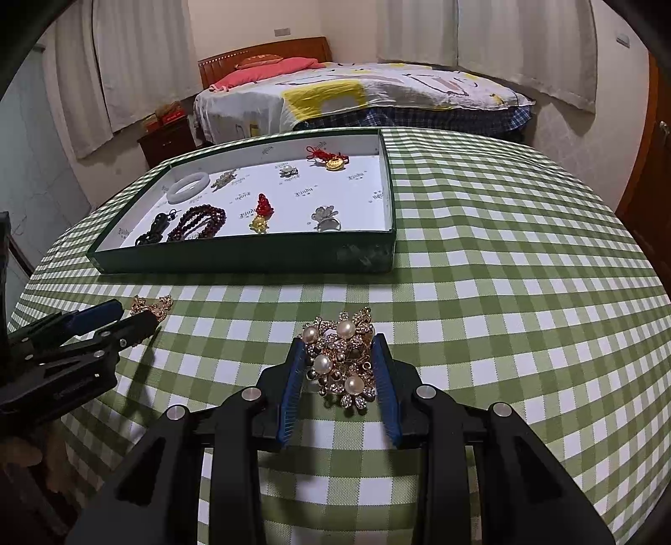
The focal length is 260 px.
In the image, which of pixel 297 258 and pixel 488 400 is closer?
pixel 488 400

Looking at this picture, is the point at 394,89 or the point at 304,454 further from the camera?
the point at 394,89

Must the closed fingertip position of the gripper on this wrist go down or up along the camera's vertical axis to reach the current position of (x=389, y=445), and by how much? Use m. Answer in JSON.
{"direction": "down", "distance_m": 0.041}

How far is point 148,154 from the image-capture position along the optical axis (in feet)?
4.880

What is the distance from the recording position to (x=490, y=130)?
0.875 m

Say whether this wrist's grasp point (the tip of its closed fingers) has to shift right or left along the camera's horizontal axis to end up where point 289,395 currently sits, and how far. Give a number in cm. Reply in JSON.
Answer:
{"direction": "left", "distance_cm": 1.8}

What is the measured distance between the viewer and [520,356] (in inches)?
4.67

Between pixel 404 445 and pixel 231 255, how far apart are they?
0.156 metres

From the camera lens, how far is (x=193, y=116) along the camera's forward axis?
5.629 feet

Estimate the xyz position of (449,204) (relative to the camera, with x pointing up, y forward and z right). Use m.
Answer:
(0.071, 0.217, 0.103)

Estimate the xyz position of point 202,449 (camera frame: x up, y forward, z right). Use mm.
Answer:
(-54, 61, -44)

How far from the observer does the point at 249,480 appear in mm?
43

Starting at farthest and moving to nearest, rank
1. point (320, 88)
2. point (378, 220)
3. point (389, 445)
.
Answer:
1. point (320, 88)
2. point (378, 220)
3. point (389, 445)

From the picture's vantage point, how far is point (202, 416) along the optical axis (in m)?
0.068

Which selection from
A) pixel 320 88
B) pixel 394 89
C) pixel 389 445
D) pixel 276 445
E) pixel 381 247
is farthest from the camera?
pixel 394 89

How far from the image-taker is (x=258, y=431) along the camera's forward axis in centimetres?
6.3

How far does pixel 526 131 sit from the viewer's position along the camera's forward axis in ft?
3.447

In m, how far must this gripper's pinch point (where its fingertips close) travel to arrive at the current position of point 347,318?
0.018

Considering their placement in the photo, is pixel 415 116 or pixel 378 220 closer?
pixel 378 220

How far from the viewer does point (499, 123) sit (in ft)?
2.856

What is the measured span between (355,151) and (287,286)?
0.217m

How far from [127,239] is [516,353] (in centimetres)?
41.1

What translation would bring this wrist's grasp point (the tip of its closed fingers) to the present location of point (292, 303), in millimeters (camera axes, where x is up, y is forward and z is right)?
(22, 32, -30)

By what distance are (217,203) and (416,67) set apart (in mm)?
1697

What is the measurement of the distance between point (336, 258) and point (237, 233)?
10.8 cm

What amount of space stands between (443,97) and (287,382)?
94.6 centimetres

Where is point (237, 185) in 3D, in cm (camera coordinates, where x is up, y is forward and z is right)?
(11.8, 28.5, -12.6)
